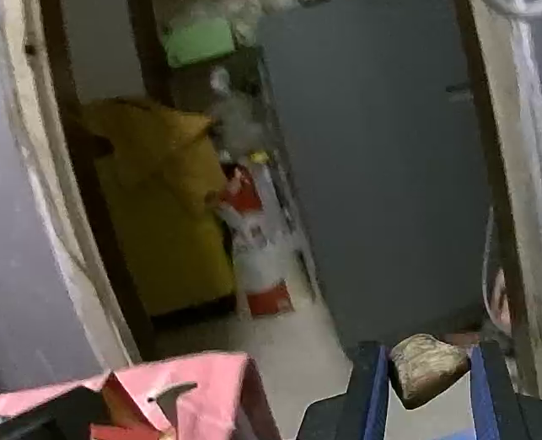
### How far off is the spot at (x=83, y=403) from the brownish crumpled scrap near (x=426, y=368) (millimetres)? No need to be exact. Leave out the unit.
104

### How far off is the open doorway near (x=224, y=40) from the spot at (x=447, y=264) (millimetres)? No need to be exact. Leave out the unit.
1124

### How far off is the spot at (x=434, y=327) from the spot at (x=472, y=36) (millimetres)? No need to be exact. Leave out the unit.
703

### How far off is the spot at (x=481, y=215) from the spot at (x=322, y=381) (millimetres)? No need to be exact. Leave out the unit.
563

